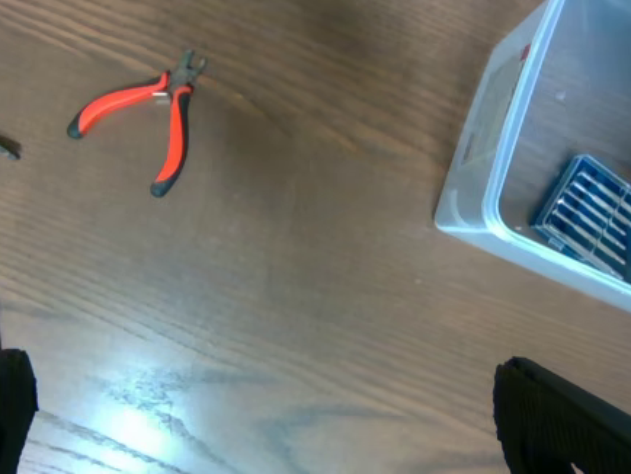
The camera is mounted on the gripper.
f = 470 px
To protect a centred gripper from the pliers at pixel (173, 86), on which side should a bumper pad go, left or right?
Answer: left
Right or left: which direction should I push the pliers at pixel (173, 86) to close its gap with the photo's centre line?
Answer: right
